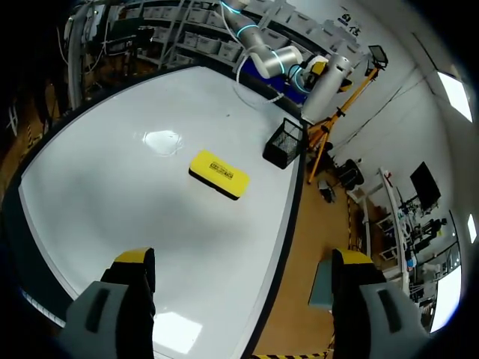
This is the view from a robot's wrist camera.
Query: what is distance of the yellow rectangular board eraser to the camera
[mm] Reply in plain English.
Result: It's roughly 280 millimetres from the lens.
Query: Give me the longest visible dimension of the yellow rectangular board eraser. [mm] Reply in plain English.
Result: It's about 109 millimetres long.
